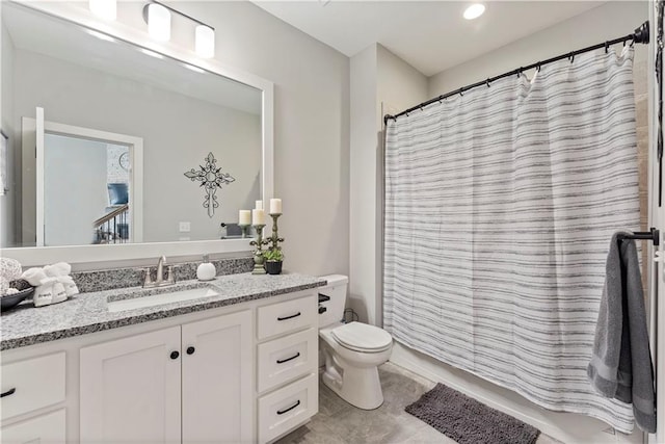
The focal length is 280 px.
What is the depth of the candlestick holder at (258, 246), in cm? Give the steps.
Edge pixels: (257, 225), (258, 274)
True size ≈ 30.9 cm
Size in pixels = √((258 − 257)² + (274 − 225)²) = 49 px
Depth = focal length × true size / size in pixels = 280 × 30.9 / 49 = 176.6 cm
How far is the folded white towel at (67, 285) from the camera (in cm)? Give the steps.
Edge pixels: (63, 275), (74, 297)
True size ≈ 10.1 cm
Size in pixels = √((74 − 63)² + (297 − 275)²) = 25 px
Depth = focal length × true size / size in pixels = 280 × 10.1 / 25 = 113.1 cm
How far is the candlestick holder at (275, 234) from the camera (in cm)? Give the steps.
Edge pixels: (274, 213), (277, 248)
True size ≈ 22.7 cm
Size in pixels = √((277 − 274)² + (248 − 213)²) = 35 px
Depth = focal length × true size / size in pixels = 280 × 22.7 / 35 = 181.6 cm
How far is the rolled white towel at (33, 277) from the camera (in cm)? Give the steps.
Edge pixels: (20, 276), (47, 276)
True size ≈ 10.0 cm
Size in pixels = 47 − 20 = 27 px
Depth = focal length × true size / size in pixels = 280 × 10.0 / 27 = 103.7 cm
